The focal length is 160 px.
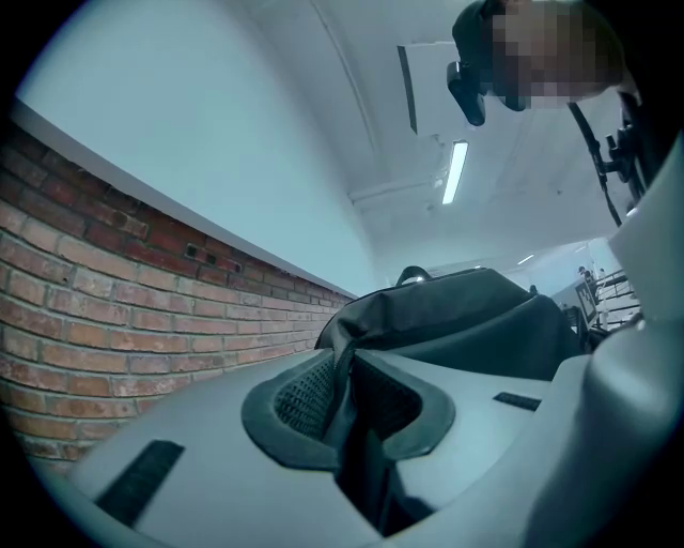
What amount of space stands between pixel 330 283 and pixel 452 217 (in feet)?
11.426

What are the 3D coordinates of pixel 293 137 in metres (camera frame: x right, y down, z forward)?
(-0.327, -0.898, 0.873)

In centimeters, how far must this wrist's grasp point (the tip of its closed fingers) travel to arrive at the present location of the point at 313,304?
103.8

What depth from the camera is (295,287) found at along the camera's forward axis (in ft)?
3.099

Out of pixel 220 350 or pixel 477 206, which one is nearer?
pixel 220 350

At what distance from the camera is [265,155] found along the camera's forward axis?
2.041 feet

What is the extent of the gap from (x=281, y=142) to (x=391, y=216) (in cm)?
270.9

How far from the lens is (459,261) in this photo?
299.1cm

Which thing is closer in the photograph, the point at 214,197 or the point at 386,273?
the point at 214,197

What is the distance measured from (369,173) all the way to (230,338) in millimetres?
2417

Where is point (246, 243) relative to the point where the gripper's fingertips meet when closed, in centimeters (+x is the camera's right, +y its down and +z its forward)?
(-34.8, -15.3, 40.9)

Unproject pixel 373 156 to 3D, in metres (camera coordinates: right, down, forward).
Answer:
(0.406, -1.496, 1.824)

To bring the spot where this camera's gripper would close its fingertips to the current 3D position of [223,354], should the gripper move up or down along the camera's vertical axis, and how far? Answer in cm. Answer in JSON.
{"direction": "down", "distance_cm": 23.9}

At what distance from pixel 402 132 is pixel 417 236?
215.8 cm

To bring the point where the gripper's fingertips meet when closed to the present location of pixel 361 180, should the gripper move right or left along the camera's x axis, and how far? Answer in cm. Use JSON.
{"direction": "right", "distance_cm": 27.9}

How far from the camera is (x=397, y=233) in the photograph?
3.396 meters

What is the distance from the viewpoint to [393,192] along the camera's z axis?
6.695 feet

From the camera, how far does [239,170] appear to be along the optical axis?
1.601ft

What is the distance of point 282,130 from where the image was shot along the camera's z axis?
75.8cm

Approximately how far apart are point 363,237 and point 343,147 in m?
1.409

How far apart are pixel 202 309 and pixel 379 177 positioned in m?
2.504

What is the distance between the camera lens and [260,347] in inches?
24.36

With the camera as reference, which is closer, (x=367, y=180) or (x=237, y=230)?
(x=237, y=230)

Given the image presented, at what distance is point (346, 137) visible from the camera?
1.558 meters

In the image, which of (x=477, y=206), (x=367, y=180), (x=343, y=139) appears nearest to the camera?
(x=343, y=139)

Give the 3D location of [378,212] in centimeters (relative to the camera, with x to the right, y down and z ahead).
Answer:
(67.8, -109.9, 285.5)

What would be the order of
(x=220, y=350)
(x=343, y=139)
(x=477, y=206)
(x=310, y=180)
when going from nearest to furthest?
(x=220, y=350) → (x=310, y=180) → (x=343, y=139) → (x=477, y=206)
